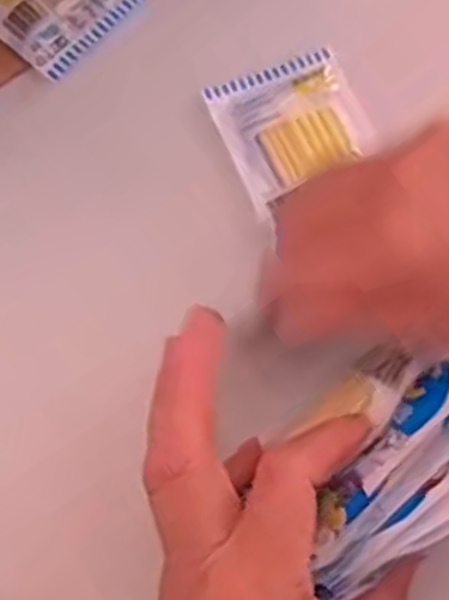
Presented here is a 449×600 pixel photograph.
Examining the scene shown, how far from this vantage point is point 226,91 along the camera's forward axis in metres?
0.413

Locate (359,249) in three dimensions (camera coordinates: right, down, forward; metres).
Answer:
(0.044, -0.017, 0.294)

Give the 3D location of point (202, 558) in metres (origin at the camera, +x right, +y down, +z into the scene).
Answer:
(-0.007, 0.083, 0.297)

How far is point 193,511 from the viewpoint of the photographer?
0.302m

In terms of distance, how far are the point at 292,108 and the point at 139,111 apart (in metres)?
0.073

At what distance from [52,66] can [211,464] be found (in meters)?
0.214

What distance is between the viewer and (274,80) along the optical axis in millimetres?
413

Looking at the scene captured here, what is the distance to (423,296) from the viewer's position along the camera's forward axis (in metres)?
0.287

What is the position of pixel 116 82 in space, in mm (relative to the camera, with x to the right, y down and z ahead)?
(-51, -104, 422)

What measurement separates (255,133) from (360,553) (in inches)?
7.53

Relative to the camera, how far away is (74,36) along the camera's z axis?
0.419m

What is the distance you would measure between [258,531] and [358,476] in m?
0.044

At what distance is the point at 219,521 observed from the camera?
0.298 metres

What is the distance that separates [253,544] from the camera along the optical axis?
286mm

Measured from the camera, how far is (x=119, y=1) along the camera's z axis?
42.4 cm

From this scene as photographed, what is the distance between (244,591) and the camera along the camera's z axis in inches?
11.20
